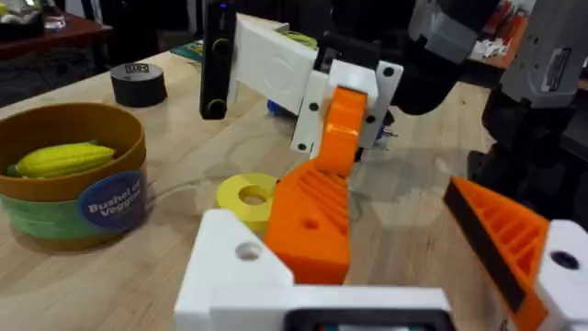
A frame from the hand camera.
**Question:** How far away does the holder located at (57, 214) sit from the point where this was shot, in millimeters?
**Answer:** approximately 284 millimeters

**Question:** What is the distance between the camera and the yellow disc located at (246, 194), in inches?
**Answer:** approximately 16.3 inches

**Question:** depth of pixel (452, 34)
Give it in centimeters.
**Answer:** approximately 28.8 centimeters

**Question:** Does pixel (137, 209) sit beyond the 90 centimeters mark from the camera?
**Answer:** no

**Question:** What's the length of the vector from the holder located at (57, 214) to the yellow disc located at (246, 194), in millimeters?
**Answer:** approximately 194 millimeters

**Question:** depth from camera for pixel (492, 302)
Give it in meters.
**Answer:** approximately 0.335 meters

